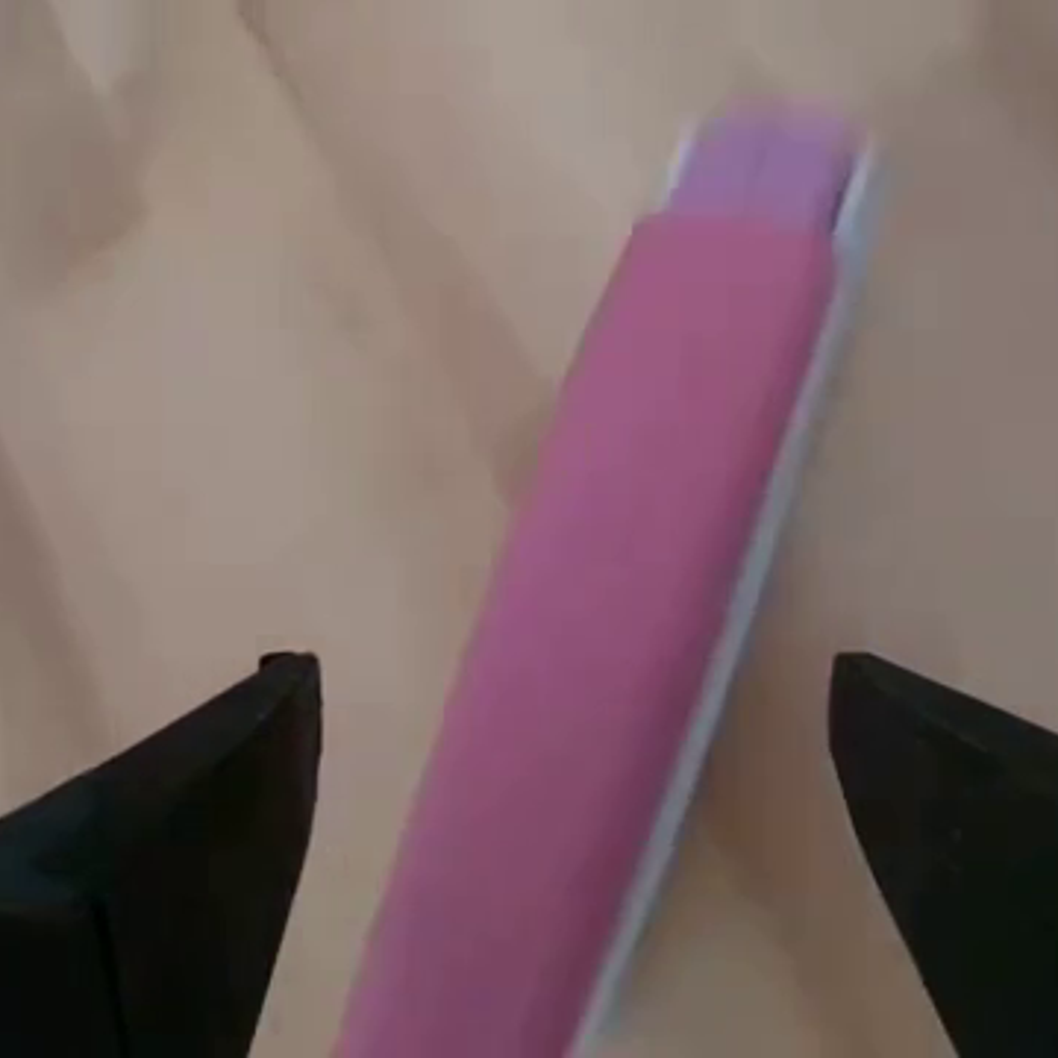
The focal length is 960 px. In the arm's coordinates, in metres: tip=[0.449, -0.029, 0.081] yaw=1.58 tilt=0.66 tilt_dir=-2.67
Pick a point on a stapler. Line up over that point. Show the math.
Stapler: at (639, 589)
Going straight down, the gripper lands at: (618, 710)
Error right in the image ≈ 0.003 m
Error up in the image ≈ 0.016 m
Image right, in the arm's axes = (cos(yaw), sin(yaw)) = (cos(1.58), sin(1.58)) = (-0.009, 1.000)
Image up, in the arm's axes = (-sin(yaw), cos(yaw)) = (-1.000, -0.009)
Move = error right × image right + error up × image up = 0.003 × (-0.009, 1.000) + 0.016 × (-1.000, -0.009) = (-0.016, 0.003) m
Goal = tip + move = (0.449, -0.029) + (-0.016, 0.003) = (0.433, -0.026) m
Distance to move = √((-0.016)² + 0.003²) = 0.016 m
Lined up before moving (within 0.02 m)? 0.016 < 0.02, so yes
